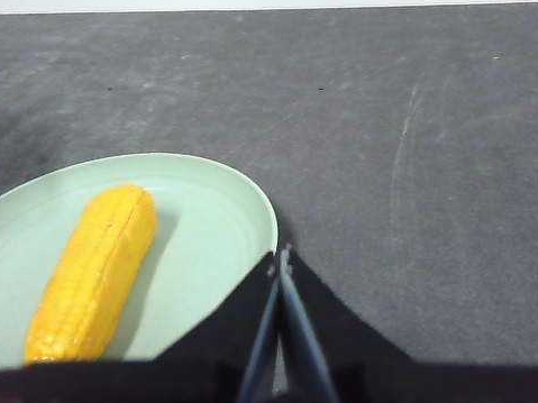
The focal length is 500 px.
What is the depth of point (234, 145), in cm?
43.3
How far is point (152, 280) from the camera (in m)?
0.298
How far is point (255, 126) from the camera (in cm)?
46.0
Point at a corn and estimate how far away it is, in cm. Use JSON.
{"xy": [73, 324], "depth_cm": 23.2}
